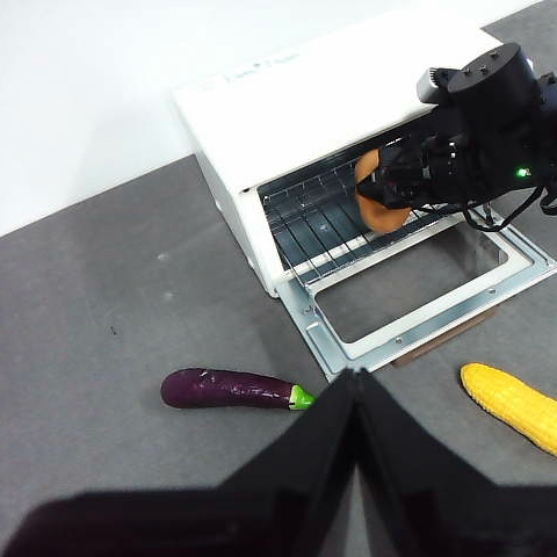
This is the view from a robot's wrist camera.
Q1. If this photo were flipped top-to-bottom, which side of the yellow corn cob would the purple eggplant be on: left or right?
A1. left

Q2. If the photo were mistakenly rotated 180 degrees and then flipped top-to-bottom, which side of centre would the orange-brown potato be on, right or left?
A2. left

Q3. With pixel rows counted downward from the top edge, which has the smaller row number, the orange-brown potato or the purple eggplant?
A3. the orange-brown potato

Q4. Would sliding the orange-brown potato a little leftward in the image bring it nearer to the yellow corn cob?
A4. no

